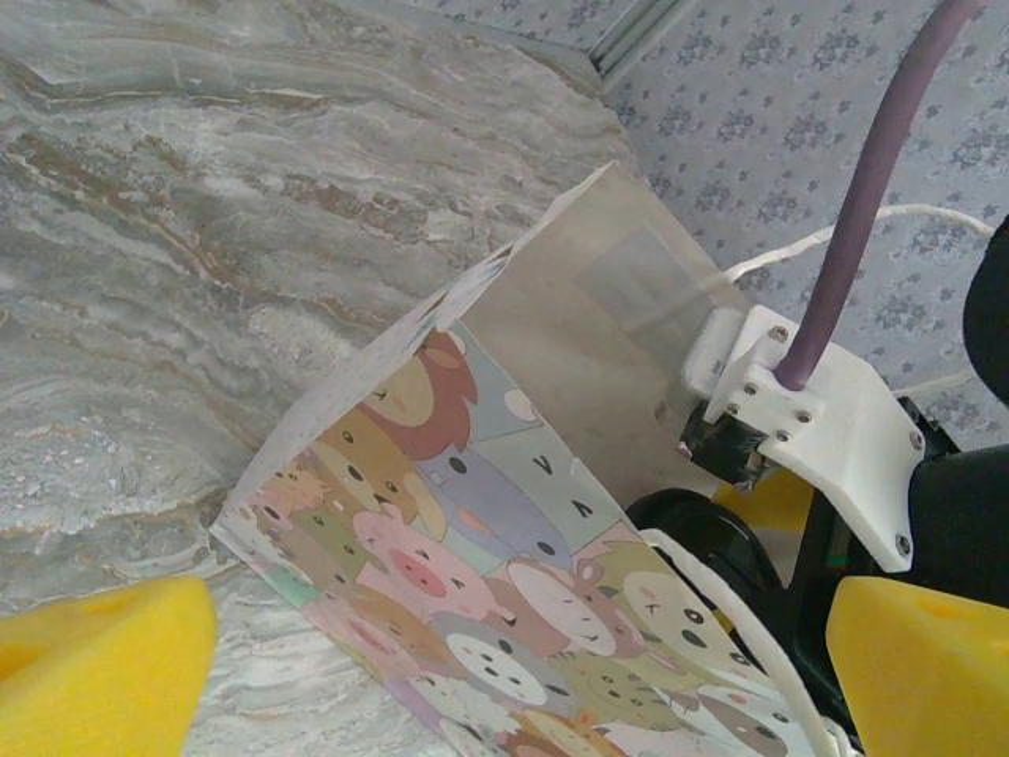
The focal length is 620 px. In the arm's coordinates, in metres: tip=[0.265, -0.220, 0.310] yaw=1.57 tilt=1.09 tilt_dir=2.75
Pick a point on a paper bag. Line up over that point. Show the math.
Paper bag: at (426, 505)
Where the gripper would land: (171, 687)
Gap right in the image ≈ 0.034 m
Gap up in the image ≈ 0.049 m
Image right, in the arm's axes = (cos(yaw), sin(yaw)) = (cos(1.57), sin(1.57)) = (0.001, 1.000)
Image up, in the arm's axes = (-sin(yaw), cos(yaw)) = (-1.000, 0.001)
Move = gap right × image right + gap up × image up = 0.034 × (0.001, 1.000) + 0.049 × (-1.000, 0.001) = (-0.049, 0.034) m
New position = tip + move = (0.265, -0.220) + (-0.049, 0.034) = (0.216, -0.186) m
Distance to move = √((-0.049)² + 0.034²) = 0.060 m
Lined up already (within 0.02 m)? 0.060 ≥ 0.02, so no
